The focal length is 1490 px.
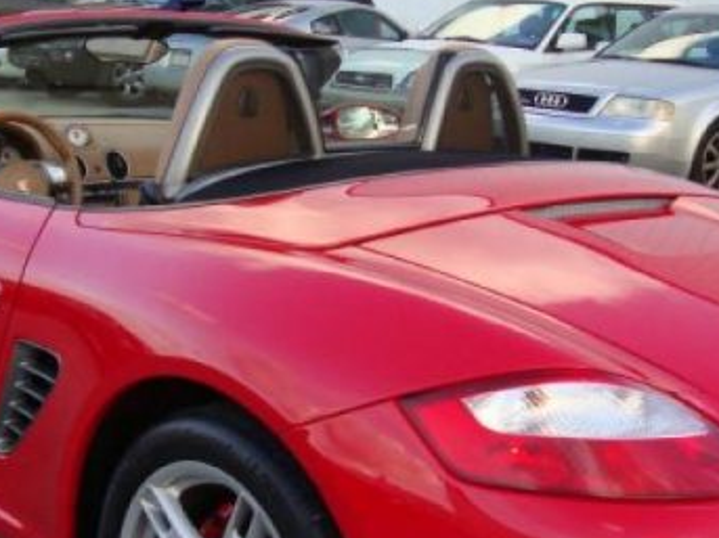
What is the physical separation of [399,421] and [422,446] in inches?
2.3

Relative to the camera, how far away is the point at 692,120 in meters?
10.1

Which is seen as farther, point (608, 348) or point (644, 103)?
point (644, 103)

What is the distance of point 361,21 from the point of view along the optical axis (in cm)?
1675

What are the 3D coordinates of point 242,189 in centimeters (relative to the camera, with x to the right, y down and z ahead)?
(-25, -17, 313)

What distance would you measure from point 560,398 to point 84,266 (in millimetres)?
1066

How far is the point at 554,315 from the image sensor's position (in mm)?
2473

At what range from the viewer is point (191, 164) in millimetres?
3195

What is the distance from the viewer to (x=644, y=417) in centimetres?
224

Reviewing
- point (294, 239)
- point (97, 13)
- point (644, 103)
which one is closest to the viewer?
point (294, 239)

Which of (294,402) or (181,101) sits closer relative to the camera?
(294,402)

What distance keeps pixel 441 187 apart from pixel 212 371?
883 mm

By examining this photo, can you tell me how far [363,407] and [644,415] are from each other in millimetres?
428

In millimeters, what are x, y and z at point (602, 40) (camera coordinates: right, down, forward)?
(2234, -2092, 13877)

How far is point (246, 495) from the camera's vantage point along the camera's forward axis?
8.07ft

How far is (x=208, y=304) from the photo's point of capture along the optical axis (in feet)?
8.54

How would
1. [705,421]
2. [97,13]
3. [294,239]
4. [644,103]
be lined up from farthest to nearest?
[644,103] → [97,13] → [294,239] → [705,421]

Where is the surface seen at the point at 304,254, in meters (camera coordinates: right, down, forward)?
(-0.10, -0.03, 2.67)

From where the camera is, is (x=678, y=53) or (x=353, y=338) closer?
(x=353, y=338)

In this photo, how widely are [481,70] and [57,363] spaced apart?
1533mm

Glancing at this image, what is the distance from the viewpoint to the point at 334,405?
232cm

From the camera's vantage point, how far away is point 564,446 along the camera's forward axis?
2.21 m

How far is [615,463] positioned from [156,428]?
871 mm
